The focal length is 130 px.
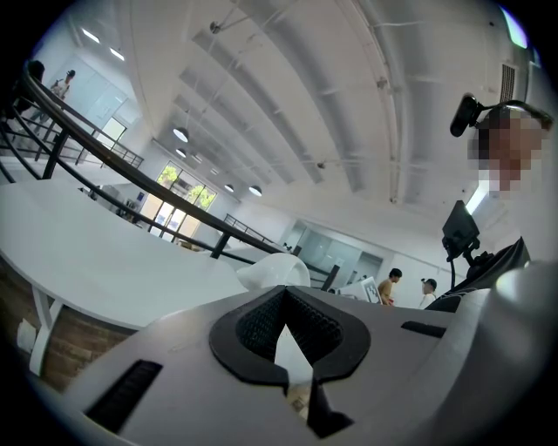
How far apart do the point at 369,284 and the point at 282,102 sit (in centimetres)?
406.1

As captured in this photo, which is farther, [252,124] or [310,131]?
[252,124]

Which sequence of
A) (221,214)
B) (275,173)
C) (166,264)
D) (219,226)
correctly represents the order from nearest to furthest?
(166,264) → (219,226) → (275,173) → (221,214)

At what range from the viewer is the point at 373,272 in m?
4.54

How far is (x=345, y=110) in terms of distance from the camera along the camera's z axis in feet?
6.93

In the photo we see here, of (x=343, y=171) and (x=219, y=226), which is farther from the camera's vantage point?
(x=343, y=171)

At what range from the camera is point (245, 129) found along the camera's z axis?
4.19 metres

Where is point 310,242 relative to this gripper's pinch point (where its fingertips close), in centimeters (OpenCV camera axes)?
(137.6, 94.7, 622.8)

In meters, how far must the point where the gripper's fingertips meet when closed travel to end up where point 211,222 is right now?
1.04

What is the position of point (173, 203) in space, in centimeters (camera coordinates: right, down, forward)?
(-74.6, -13.0, 75.3)

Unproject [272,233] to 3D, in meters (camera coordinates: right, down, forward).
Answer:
(-0.453, 0.525, 5.885)

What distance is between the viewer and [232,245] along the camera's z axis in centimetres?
641.9

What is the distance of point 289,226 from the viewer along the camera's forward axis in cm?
568.9

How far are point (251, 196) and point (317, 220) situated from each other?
4473mm

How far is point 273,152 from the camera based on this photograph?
15.856 ft

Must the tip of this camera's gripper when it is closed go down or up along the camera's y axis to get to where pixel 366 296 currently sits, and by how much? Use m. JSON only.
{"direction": "down", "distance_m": 0.086}

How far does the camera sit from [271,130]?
3.81 meters

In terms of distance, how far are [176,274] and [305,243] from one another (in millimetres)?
6238

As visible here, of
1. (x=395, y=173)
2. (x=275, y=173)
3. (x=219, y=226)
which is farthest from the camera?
(x=275, y=173)

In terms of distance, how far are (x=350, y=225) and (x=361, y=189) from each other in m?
1.39

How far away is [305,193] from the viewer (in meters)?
5.45

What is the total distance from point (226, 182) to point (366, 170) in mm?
6896

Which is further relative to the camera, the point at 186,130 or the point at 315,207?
the point at 315,207

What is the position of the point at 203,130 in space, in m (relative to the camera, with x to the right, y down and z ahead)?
(-3.430, -4.012, 4.541)

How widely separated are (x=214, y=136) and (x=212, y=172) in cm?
224.2

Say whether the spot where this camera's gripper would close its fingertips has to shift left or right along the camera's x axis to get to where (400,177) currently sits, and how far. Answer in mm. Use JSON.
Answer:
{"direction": "right", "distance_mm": 2700}

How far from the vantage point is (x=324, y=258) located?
571.2 cm
